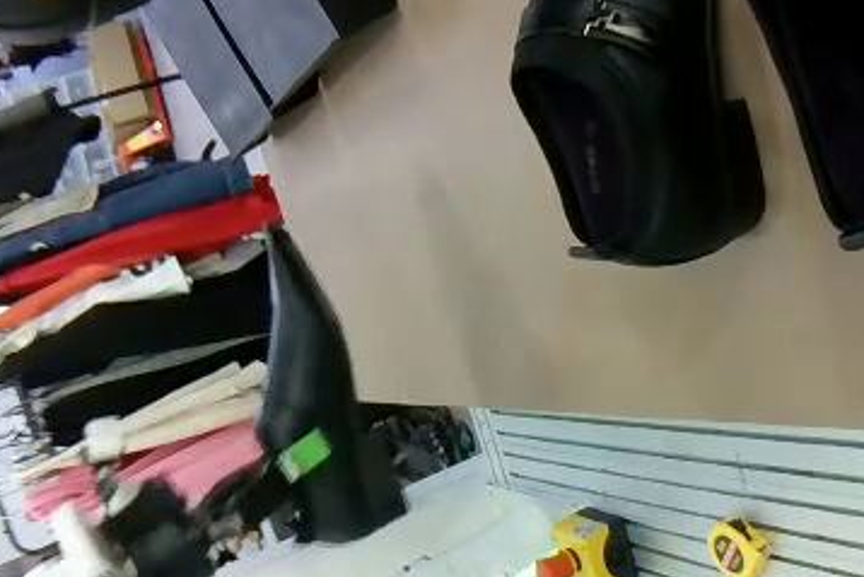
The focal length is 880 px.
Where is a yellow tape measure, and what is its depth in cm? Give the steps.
Position in the image: (742, 549)
Opposite edges: (716, 526), (761, 570)
Size in the image = √((761 - 716)² + (570 - 526)²) = 63 px
Physical size ≈ 5.8 cm
Depth = focal length · physical size / size in the image = 880 · 5.8 / 63 = 81.0 cm
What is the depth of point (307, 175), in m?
1.02
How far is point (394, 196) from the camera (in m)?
0.83
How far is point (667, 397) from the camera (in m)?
0.59
